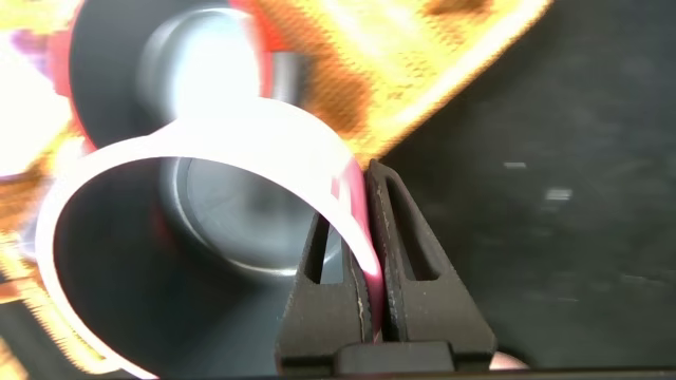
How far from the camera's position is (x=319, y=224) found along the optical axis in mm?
79

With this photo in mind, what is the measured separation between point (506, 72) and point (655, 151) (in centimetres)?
10.4

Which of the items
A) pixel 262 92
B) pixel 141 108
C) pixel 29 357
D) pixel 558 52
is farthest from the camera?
pixel 29 357

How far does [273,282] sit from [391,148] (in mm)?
157

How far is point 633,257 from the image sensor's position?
22.1cm

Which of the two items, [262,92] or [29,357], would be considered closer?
[262,92]

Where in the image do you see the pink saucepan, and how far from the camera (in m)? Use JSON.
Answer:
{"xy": [211, 148], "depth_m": 0.058}

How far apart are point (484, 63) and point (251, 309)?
0.699 ft

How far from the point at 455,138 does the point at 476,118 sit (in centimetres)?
1.9

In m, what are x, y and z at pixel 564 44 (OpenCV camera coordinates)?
(0.150, -0.092, 0.217)

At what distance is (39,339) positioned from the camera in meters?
0.356

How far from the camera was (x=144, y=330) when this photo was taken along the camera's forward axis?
92mm

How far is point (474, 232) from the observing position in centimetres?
23.9

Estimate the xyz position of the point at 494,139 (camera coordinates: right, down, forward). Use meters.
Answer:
(0.111, -0.033, 0.231)

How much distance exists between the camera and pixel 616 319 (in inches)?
8.90

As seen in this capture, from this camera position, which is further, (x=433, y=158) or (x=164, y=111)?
(x=164, y=111)

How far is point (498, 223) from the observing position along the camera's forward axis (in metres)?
0.235

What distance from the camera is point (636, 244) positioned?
220 millimetres
